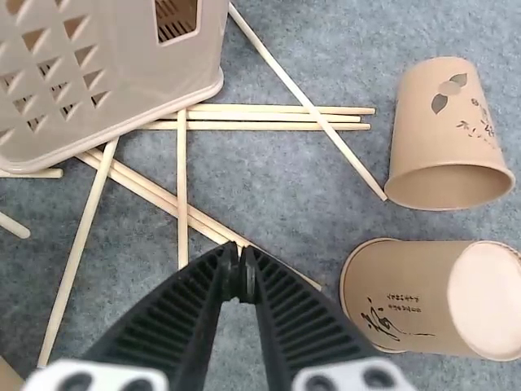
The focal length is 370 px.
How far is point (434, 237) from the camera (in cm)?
26.6
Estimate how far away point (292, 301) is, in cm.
10.3
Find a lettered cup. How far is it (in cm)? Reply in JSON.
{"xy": [427, 297], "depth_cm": 17.1}
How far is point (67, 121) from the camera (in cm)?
18.9
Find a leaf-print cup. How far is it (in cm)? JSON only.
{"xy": [448, 131], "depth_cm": 21.7}
